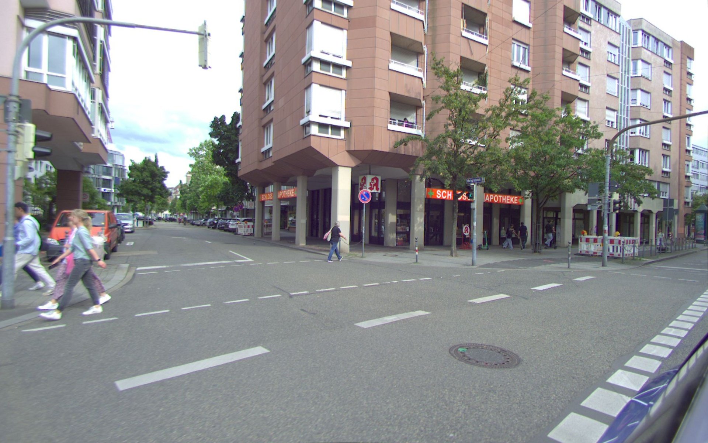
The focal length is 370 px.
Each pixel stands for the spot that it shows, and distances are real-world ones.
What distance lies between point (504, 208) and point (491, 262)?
14.9 m

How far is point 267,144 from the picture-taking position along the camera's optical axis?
2454 centimetres

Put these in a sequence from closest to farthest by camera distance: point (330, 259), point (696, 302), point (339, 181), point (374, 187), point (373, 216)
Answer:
point (696, 302) → point (330, 259) → point (339, 181) → point (374, 187) → point (373, 216)

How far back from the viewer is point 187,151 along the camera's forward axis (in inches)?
2258

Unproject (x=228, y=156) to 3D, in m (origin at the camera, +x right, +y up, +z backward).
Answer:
(-11.55, 5.60, -35.06)

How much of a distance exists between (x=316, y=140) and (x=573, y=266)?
12.2 m

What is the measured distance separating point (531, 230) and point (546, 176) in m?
8.66

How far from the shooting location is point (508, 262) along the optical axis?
15.6 m

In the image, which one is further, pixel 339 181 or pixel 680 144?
pixel 680 144

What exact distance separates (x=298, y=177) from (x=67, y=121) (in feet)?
39.0

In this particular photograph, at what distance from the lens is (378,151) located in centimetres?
1831

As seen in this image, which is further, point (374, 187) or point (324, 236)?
point (374, 187)

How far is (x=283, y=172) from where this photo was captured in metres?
24.9

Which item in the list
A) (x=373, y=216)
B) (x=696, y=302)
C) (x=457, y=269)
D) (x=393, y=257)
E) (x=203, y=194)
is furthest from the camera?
(x=203, y=194)

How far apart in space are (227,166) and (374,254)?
25.2 metres

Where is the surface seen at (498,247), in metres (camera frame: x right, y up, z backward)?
(9.64, -1.89, -23.66)

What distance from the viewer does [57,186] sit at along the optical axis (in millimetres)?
24204

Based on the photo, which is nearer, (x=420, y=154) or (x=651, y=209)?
(x=420, y=154)

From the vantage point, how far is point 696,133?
1562 inches

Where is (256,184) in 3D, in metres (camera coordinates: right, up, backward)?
(-7.85, 2.72, -31.12)

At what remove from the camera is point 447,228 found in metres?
25.5

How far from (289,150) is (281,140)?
153 centimetres

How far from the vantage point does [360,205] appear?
26554mm
